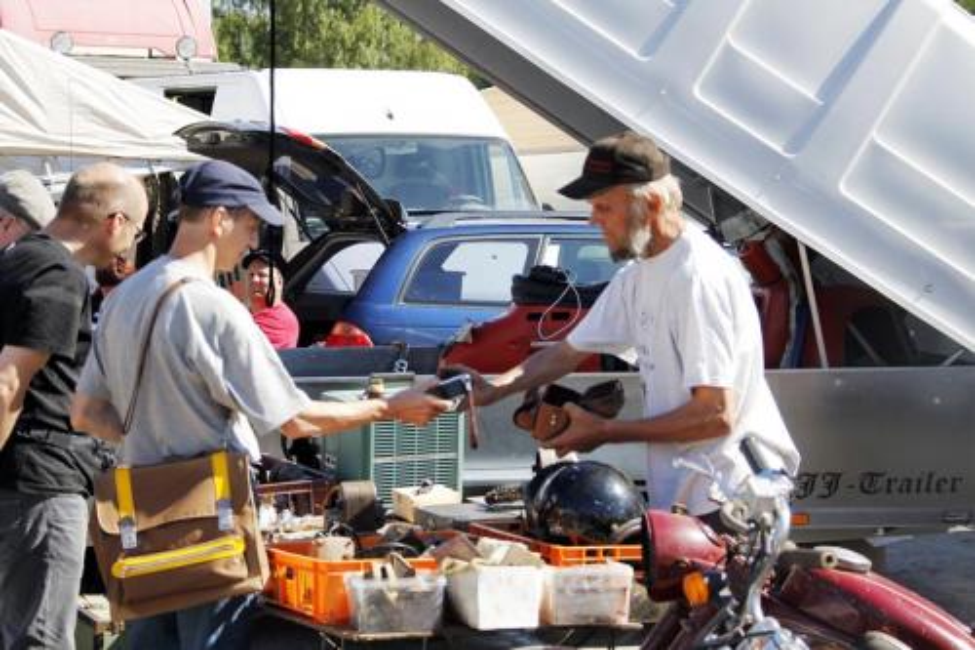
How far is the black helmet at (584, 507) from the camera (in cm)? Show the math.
Opposite edges: (523, 501), (644, 501)
Actual span ≈ 37.4 cm
Apparent span = 644 - 523 = 121 px
Focal length ≈ 2760 px
Distance from the camera = focal length * actual span / apparent span = 2760 * 37.4 / 121 = 853.1 cm
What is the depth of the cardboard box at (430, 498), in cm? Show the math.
Opposite edges: (392, 506), (462, 498)
Actual span ≈ 24.9 cm
Apparent span = sqrt((462 - 392)^2 + (506 - 498)^2) = 70 px
Distance from the camera = focal length * actual span / apparent span = 2760 * 24.9 / 70 = 981.8 cm
